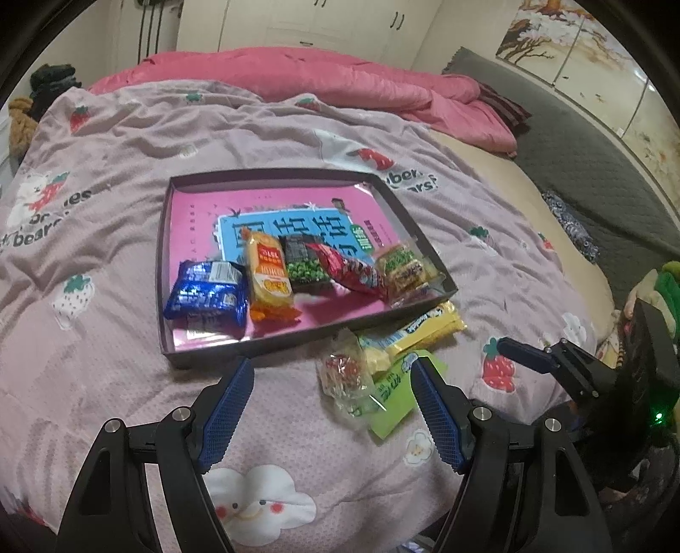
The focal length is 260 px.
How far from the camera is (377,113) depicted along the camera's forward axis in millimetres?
549

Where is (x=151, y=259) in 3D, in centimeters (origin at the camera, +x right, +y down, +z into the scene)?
(-18.8, -3.3, 22.1)

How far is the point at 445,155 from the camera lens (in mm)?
548

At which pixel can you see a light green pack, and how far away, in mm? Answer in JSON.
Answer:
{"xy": [395, 400], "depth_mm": 190}

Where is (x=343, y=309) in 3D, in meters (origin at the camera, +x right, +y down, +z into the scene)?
(0.009, 0.018, 0.256)

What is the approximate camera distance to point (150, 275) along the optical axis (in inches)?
8.31

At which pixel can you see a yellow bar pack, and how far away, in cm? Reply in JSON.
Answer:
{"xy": [429, 329], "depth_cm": 24.1}

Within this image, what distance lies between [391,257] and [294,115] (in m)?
0.418

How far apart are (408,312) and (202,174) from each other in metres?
0.291

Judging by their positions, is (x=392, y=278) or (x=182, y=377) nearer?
(x=182, y=377)

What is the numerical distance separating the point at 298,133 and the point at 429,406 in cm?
45.3

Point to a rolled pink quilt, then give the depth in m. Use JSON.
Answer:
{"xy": [340, 81], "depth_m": 0.592}

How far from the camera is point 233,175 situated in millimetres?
295

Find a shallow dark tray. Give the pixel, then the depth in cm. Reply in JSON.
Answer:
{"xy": [165, 272], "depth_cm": 20.5}

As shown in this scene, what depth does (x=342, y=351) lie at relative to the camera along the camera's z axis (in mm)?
200

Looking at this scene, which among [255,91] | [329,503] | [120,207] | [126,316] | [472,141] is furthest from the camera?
[472,141]

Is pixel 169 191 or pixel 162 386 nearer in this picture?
pixel 162 386

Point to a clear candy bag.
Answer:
[344,374]

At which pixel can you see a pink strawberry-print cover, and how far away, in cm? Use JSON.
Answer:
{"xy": [127, 383], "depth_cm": 14.9}

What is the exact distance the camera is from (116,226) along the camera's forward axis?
0.214m

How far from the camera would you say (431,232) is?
380 mm

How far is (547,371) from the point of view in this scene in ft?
0.522

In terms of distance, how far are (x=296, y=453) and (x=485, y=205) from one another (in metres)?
0.547
